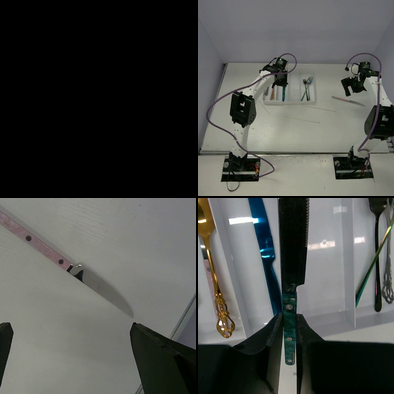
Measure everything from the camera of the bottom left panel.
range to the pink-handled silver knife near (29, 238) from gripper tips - 0.136 m
